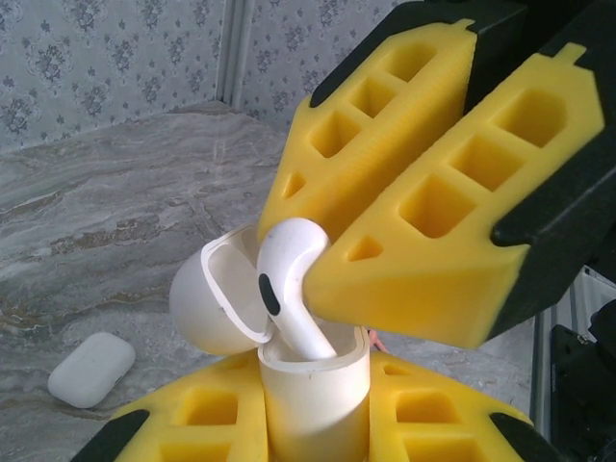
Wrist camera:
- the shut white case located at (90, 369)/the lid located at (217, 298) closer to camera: lid
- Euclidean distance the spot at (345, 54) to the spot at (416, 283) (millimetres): 734
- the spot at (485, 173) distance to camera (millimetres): 69
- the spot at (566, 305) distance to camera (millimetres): 562
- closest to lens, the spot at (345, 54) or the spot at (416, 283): spot at (416, 283)
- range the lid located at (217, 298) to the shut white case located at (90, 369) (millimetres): 296
